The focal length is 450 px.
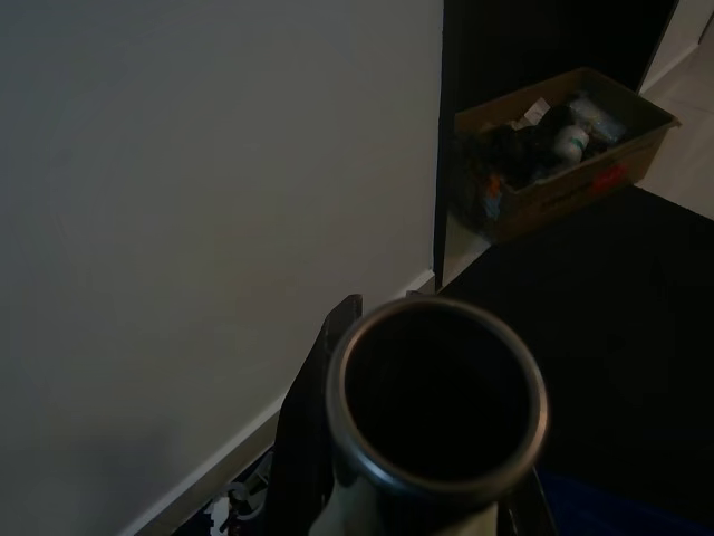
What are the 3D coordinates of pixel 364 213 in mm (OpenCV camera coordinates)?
(9, -67, 539)

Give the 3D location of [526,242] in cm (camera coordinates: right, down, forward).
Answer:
(32.7, -5.2, 86.4)

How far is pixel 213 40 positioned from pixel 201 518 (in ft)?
2.05

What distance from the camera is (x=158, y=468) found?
21.75 inches

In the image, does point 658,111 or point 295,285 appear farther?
point 658,111

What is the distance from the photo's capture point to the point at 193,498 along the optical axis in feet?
2.04

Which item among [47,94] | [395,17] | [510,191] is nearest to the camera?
[47,94]

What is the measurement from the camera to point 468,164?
33.85 inches

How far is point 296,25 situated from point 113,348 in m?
0.32

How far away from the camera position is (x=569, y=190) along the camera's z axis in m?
0.85

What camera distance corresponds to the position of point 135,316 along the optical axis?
39.7cm

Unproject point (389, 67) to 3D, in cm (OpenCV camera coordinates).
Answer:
(3.2, -19.6, 43.3)

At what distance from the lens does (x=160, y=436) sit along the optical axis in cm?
51.7

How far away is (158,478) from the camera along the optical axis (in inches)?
22.24

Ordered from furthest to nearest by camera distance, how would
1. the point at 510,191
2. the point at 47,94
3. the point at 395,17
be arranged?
the point at 510,191 → the point at 395,17 → the point at 47,94

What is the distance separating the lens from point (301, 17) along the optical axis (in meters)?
0.34

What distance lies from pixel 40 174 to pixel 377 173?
0.33m

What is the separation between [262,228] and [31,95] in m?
0.22

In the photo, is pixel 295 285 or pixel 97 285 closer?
pixel 97 285

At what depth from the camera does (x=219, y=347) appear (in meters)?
0.50

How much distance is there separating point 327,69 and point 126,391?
36.0 cm

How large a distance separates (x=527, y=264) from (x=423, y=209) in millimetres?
311

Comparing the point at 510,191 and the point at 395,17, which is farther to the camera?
the point at 510,191
